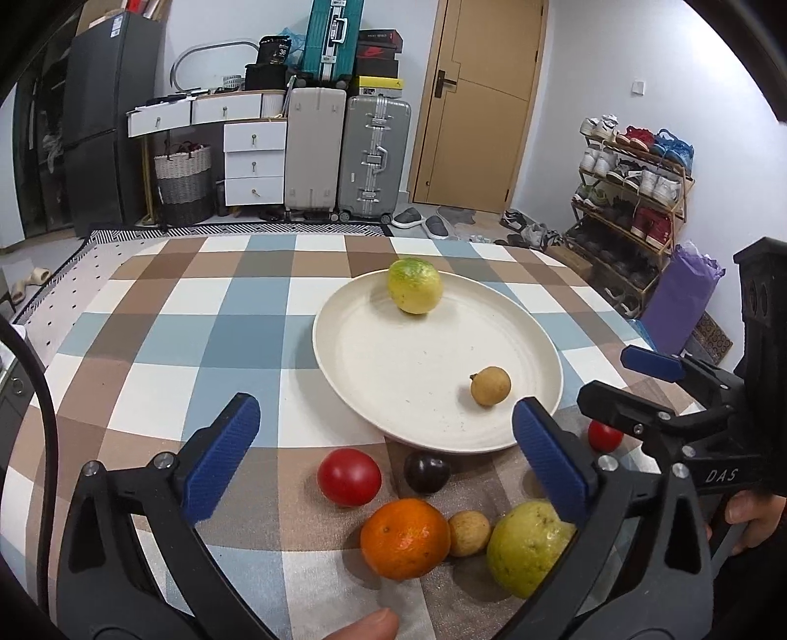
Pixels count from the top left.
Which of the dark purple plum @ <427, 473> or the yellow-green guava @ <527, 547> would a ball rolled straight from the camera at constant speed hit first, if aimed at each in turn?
The yellow-green guava

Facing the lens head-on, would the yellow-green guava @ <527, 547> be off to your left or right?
Left

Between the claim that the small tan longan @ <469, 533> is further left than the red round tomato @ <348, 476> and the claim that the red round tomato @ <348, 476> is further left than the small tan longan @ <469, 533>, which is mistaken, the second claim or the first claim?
The first claim

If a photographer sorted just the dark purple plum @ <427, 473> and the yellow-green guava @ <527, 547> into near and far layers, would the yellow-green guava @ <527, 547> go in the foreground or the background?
The foreground

